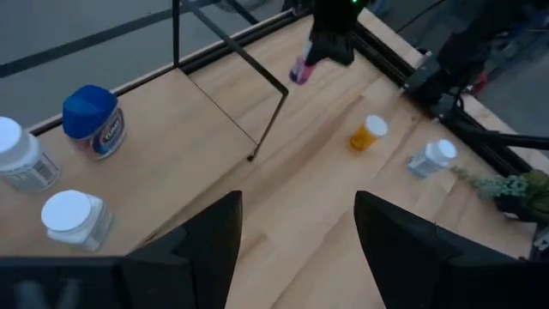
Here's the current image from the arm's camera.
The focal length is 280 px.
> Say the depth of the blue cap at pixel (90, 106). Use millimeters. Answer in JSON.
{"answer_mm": 303}
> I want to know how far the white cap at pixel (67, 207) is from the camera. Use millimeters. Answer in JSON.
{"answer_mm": 260}
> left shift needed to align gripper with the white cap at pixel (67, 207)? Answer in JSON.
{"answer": true}
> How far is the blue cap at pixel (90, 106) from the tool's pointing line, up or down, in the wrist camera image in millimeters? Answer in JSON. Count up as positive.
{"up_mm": 5}
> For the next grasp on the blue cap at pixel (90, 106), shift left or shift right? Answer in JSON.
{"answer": "left"}
